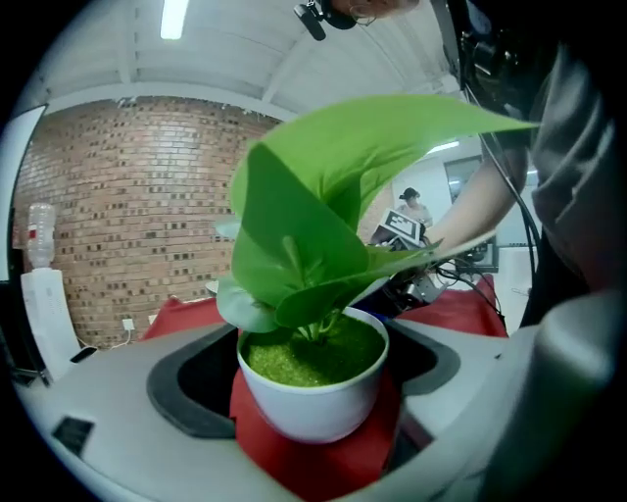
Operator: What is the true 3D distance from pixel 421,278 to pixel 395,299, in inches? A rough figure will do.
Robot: It comes to 2 inches.
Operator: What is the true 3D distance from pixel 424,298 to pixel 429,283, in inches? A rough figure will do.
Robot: It comes to 1 inch.
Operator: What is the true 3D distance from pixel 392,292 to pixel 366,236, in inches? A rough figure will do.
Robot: It comes to 121 inches.
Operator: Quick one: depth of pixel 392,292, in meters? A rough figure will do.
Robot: 0.23 meters from the camera.
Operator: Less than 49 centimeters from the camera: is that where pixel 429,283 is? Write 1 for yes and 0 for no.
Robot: 1
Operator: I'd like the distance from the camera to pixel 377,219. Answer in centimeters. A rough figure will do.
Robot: 351 centimeters, roughly.
